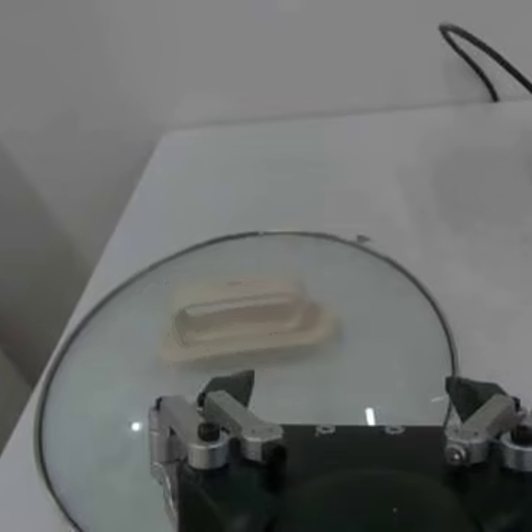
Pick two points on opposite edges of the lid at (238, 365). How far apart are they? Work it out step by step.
Real size ≈ 28.2 cm
Endpoints: (36, 445), (426, 292)
Apparent size = √((426 - 36)² + (445 - 292)²) = 419 px
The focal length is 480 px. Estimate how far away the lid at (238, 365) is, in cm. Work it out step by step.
Distance = focal length × real size / apparent size = 480 × 28.2 / 419 = 32.3 cm
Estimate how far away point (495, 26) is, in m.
0.58
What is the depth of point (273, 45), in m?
0.58
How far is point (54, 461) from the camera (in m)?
0.28
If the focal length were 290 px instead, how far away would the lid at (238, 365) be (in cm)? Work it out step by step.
Distance = focal length × real size / apparent size = 290 × 28.2 / 419 = 19.5 cm
